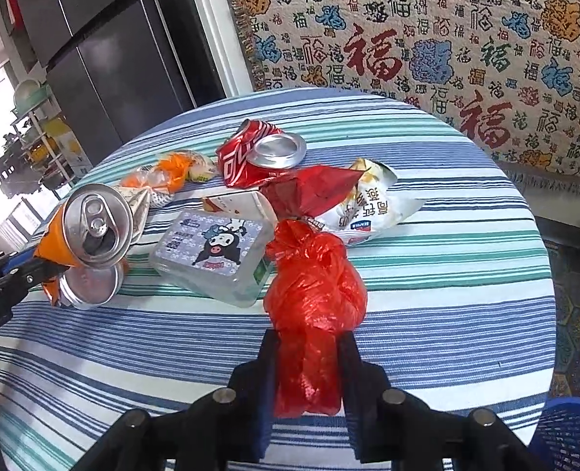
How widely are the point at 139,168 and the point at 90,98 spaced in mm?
941

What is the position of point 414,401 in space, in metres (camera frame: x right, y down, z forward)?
(0.034, 0.045, 0.068)

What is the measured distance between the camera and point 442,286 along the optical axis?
0.182 m

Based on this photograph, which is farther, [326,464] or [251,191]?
[251,191]

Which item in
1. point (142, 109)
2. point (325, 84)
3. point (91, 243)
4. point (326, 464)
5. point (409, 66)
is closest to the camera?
point (326, 464)

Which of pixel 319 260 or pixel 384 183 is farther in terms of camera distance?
pixel 384 183

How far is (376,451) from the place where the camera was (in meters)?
0.057

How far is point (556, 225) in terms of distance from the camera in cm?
60.1

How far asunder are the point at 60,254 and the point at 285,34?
61.4 cm

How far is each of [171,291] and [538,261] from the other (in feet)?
0.965

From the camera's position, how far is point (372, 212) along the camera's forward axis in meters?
0.185

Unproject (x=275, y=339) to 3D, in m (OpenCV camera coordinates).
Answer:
(-0.006, 0.038, 0.105)

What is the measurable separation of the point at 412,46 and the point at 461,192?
0.403 m

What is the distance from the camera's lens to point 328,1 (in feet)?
1.491

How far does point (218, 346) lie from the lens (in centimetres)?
18.5

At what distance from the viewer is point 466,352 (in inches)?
5.80

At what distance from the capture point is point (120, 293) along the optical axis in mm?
237

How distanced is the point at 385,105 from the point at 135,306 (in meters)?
0.389

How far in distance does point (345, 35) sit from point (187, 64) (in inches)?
15.00

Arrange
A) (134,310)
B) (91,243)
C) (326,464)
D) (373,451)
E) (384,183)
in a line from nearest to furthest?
(373,451) < (326,464) < (91,243) < (384,183) < (134,310)

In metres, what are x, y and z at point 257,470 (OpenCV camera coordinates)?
(-0.020, 0.127, 0.126)

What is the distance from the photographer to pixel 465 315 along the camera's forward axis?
0.536 feet

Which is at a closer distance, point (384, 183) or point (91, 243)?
point (91, 243)
